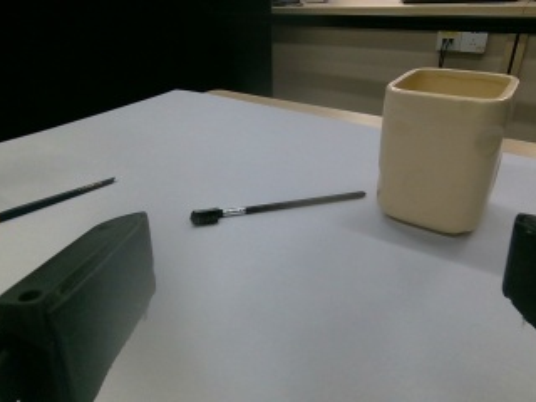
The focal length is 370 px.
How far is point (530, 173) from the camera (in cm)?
36.9
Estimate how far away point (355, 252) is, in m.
0.279
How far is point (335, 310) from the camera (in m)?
0.230
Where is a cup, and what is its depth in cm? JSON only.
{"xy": [446, 104], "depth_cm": 23.7}
